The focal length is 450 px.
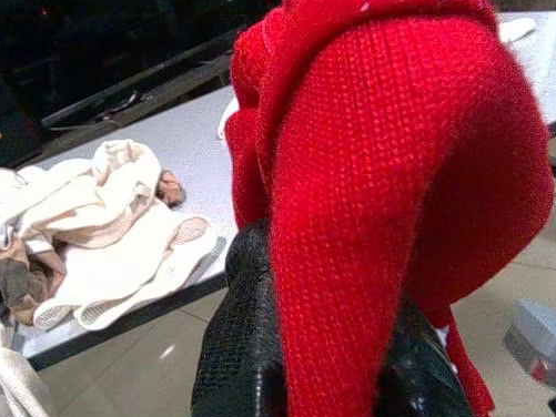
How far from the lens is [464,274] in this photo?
84 millimetres

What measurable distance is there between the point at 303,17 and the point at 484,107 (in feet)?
0.083

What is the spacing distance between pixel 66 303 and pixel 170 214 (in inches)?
5.24

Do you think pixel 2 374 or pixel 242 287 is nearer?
pixel 242 287

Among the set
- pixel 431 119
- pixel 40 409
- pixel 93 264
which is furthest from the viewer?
pixel 93 264

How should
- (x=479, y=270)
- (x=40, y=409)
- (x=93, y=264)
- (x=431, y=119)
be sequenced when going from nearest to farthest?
1. (x=431, y=119)
2. (x=479, y=270)
3. (x=40, y=409)
4. (x=93, y=264)

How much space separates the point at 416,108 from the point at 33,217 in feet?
1.456

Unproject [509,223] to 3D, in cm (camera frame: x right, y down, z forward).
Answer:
(3.7, 0.2, 7.2)

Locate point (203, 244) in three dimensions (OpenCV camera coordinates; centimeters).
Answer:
(-6.7, 3.3, 40.0)

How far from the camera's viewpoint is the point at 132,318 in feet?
1.204

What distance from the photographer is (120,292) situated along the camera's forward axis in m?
0.375

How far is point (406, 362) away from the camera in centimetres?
6.2

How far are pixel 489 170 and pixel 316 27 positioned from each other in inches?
1.25

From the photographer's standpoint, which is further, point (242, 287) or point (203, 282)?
point (203, 282)

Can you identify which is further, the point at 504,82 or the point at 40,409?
the point at 40,409

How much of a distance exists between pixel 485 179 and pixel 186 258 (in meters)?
0.347

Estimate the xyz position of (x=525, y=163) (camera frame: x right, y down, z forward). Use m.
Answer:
(0.035, -0.006, 0.064)

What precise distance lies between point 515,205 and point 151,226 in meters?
0.404

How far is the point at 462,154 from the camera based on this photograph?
62 mm

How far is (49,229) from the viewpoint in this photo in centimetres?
42.1

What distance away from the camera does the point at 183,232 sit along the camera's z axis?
16.02 inches

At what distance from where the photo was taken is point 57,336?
0.360 meters

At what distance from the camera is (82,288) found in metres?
0.392
